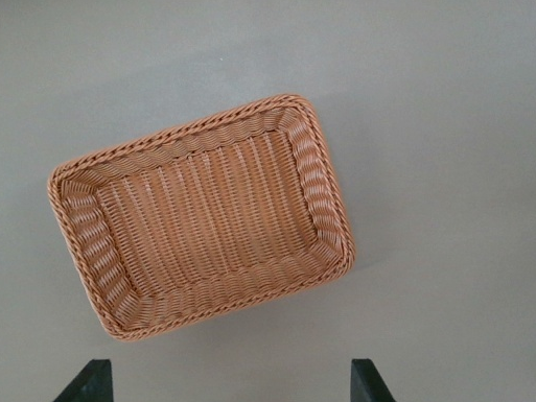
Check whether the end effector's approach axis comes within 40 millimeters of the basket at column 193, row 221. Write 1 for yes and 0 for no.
0
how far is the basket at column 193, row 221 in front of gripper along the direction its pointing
40.0 centimeters
